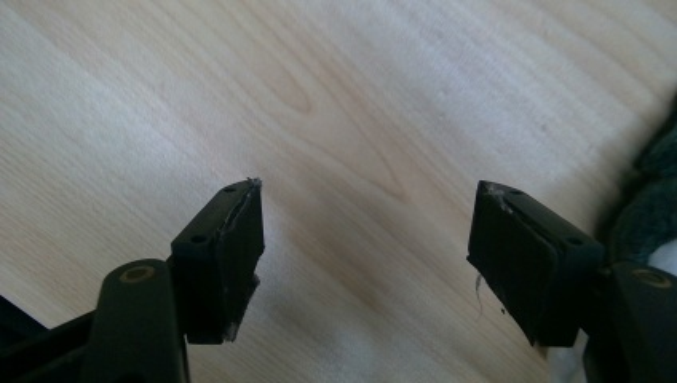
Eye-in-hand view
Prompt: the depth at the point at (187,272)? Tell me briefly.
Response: It's about 6.9cm away.

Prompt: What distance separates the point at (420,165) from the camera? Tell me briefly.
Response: 13.3cm from the camera.

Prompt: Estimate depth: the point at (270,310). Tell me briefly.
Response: It's 13.9cm away.

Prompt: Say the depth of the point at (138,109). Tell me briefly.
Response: It's 12.8cm away.

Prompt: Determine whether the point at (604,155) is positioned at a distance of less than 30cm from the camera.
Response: Yes

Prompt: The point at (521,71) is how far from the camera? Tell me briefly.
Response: Its depth is about 12.9cm.

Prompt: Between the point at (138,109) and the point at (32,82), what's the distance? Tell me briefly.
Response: 3.8cm or so.

